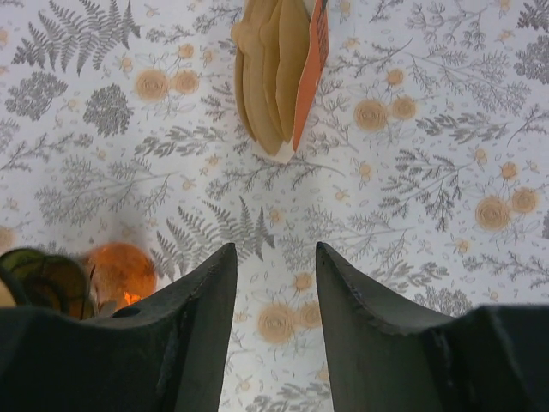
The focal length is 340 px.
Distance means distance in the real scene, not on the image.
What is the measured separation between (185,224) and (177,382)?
0.33m

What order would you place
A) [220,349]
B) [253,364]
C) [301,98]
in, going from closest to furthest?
[220,349] < [301,98] < [253,364]

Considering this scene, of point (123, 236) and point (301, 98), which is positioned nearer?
point (301, 98)

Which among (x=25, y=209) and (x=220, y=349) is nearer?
(x=220, y=349)

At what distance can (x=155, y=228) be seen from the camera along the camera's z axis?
0.39m

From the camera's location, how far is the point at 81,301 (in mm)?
250

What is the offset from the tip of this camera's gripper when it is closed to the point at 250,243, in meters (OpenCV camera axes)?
(-0.029, 0.019, 0.236)

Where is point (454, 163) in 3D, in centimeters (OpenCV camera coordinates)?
(20.7, -5.4, 39.1)

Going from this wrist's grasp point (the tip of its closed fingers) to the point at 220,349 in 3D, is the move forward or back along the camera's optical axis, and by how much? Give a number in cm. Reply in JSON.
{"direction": "back", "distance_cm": 3.7}

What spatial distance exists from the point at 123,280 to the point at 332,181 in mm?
264

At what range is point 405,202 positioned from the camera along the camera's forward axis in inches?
15.28

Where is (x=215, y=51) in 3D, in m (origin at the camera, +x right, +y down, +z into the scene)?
(-0.075, -0.190, 0.401)

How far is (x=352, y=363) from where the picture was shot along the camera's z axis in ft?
0.27

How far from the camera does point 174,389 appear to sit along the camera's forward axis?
0.07 meters

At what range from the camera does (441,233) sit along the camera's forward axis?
386 millimetres

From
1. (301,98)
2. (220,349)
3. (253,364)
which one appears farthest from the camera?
(253,364)

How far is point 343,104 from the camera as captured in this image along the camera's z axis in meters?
0.40

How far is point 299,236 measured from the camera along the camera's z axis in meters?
0.39

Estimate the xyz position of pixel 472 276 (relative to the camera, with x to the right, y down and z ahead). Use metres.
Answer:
(0.223, 0.077, 0.383)

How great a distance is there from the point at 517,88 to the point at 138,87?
1.486 feet

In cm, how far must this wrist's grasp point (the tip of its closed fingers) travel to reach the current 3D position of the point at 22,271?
21.1

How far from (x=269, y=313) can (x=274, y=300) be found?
0.01 metres

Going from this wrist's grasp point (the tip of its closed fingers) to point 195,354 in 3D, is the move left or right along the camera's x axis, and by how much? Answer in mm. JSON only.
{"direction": "left", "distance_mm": 18}

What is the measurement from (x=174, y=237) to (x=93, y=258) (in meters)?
0.10

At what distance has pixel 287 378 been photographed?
0.38 meters

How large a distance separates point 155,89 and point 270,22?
0.562ft
